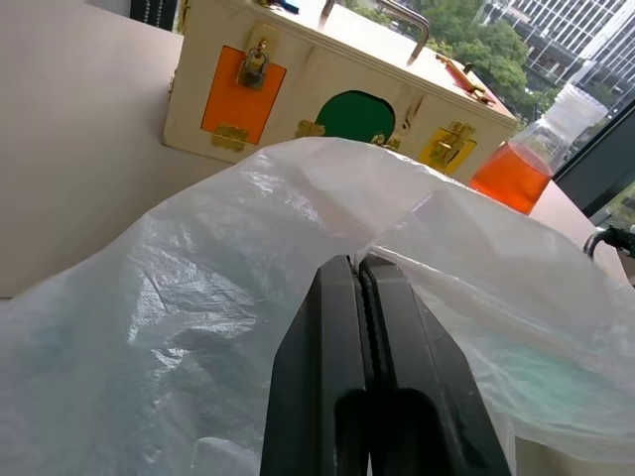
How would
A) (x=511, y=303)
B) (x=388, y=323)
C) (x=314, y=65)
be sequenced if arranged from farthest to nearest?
1. (x=314, y=65)
2. (x=511, y=303)
3. (x=388, y=323)

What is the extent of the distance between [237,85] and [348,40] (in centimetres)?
8.7

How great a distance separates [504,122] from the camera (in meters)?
0.34

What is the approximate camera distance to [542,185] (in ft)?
1.23

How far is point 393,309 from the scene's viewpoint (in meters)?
0.07

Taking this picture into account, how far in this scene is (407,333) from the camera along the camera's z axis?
0.07 metres

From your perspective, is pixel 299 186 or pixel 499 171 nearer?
pixel 299 186

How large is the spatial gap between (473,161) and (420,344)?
1.121 ft

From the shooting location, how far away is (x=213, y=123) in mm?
295

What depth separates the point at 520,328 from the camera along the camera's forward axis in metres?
0.11

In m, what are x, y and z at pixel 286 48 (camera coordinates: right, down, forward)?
(-0.021, -0.131, 0.266)

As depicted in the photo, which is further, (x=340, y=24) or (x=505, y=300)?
(x=340, y=24)

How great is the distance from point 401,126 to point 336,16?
10.6 cm

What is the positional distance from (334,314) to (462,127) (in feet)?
1.04

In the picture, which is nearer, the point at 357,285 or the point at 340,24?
the point at 357,285

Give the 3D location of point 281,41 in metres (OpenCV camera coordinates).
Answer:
(-0.024, -0.134, 0.262)

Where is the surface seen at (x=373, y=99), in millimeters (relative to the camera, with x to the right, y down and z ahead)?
(44, -110, 308)

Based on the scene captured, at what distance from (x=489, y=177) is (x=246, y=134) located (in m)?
0.24

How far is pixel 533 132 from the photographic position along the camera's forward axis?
0.37 meters

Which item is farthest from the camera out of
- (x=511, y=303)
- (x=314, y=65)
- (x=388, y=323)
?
(x=314, y=65)

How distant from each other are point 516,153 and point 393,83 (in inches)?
5.90

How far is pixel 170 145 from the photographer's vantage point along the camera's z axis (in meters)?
0.30

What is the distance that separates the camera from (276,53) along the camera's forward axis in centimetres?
26.7
